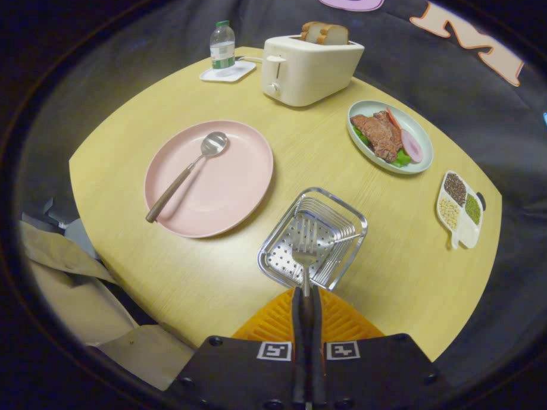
Q: What is the depth value of the point at (249, 144), in mm?
A: 319 mm
Q: What is the depth value of the point at (438, 160), in mm?
A: 324 mm
Q: What is the depth value of the point at (285, 348), in mm?
A: 59 mm
